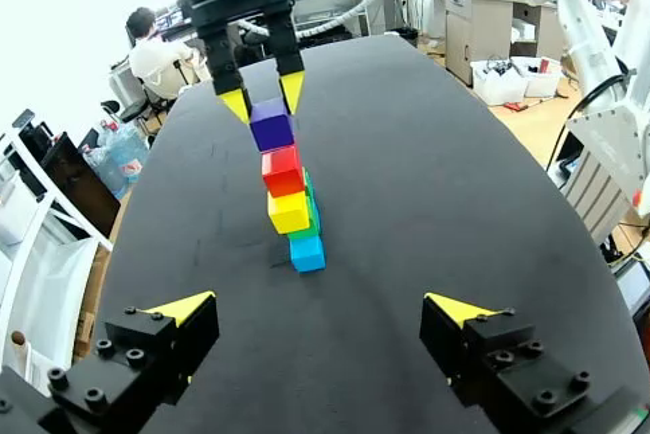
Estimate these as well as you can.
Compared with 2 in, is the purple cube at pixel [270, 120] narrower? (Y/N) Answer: Y
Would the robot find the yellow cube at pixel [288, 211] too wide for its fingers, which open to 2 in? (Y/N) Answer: N
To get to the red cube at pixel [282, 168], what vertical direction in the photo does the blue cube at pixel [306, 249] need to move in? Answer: Up
